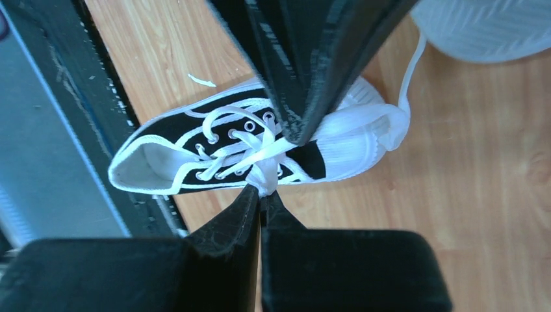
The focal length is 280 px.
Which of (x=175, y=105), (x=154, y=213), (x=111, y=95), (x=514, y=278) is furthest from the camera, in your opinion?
(x=154, y=213)

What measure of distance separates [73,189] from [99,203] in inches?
2.46

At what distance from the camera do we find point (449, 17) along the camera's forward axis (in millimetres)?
153

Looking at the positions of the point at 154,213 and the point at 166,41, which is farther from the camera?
the point at 154,213

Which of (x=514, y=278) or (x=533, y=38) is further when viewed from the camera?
(x=514, y=278)

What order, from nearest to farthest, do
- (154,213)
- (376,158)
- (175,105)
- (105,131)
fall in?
1. (376,158)
2. (175,105)
3. (105,131)
4. (154,213)

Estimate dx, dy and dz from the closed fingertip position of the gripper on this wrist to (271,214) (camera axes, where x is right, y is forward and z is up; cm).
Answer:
(0.5, -5.1, -0.3)

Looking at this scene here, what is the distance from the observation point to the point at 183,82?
0.942 ft

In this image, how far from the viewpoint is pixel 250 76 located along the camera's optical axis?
0.254m

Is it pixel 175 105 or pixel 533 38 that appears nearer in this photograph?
pixel 533 38

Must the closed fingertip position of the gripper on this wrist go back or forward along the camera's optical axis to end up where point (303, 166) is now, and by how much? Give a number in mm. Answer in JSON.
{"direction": "forward", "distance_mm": 65}

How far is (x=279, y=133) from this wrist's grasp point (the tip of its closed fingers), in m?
0.070

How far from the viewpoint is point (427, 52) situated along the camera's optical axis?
192 millimetres

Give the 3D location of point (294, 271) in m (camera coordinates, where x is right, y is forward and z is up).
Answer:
(0.002, 0.031, -0.013)

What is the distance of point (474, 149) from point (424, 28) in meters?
0.099

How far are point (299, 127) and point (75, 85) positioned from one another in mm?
359

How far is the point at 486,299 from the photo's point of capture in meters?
0.242

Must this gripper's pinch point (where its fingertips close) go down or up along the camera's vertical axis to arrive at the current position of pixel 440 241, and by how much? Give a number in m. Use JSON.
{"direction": "down", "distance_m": 0.057}

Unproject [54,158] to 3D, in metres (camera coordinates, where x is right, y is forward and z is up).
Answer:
(-0.347, 0.440, -0.006)

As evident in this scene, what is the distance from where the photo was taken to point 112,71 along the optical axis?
32.7 centimetres

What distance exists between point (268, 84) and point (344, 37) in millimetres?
55

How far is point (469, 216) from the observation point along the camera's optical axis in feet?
0.728

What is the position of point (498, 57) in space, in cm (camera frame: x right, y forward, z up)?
(12.6, 15.4, 5.4)

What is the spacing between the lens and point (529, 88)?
177 mm

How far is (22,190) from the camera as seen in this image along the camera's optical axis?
535 millimetres

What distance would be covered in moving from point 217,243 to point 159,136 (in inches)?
6.88

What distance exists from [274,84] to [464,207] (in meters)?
0.196
